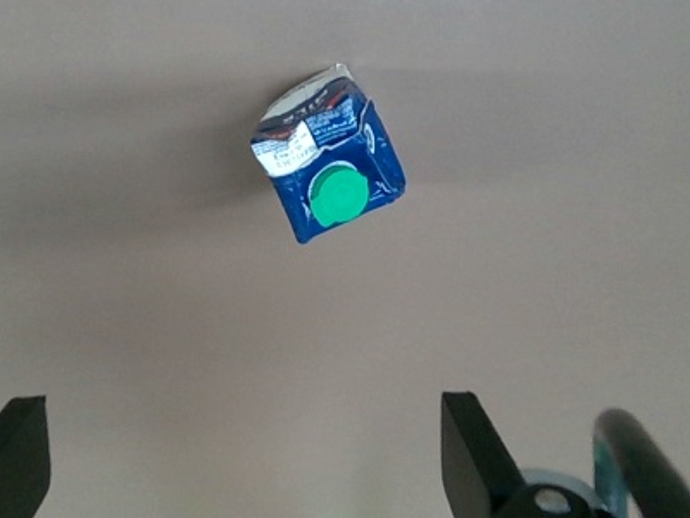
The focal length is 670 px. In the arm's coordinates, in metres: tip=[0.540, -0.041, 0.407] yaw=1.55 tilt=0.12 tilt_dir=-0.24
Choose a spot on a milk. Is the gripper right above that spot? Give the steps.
Milk: pixel (326, 176)
Where the gripper would land: (274, 183)
Error right in the picture: about 0.029 m
Error up in the picture: about 0.005 m
Picture right, in the arm's axes = (cos(yaw), sin(yaw)) = (cos(1.55), sin(1.55)) = (0.021, 1.000)
Picture up, in the arm's axes = (-sin(yaw), cos(yaw)) = (-1.000, 0.021)
Move = error right * picture right + error up * picture up = 0.029 * (0.021, 1.000) + 0.005 * (-1.000, 0.021) = (-0.004, 0.029) m
Goal = tip + move = (0.540, -0.041) + (-0.004, 0.029) = (0.536, -0.012) m
Distance to move = sqrt((-0.004)^2 + 0.029^2) = 0.029 m
Lined up (within 0.02 m)? 0.029 >= 0.02, so no
